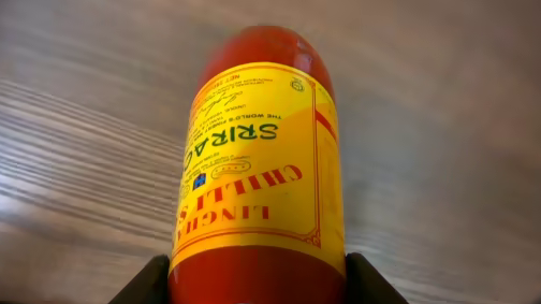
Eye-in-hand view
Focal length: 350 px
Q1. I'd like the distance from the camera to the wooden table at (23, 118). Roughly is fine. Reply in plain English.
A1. The camera sees the wooden table at (23, 118) at a depth of 13 in.

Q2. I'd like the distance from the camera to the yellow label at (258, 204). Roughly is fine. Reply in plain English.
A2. The camera sees the yellow label at (258, 204) at a depth of 3 in.

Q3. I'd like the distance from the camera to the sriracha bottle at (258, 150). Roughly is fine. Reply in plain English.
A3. The camera sees the sriracha bottle at (258, 150) at a depth of 3 in.

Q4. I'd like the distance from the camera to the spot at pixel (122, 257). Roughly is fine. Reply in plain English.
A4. The camera sees the spot at pixel (122, 257) at a depth of 15 in.

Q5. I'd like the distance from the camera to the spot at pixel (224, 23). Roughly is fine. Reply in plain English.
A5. The camera sees the spot at pixel (224, 23) at a depth of 14 in.

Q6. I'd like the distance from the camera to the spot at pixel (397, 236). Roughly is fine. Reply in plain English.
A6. The camera sees the spot at pixel (397, 236) at a depth of 19 in.

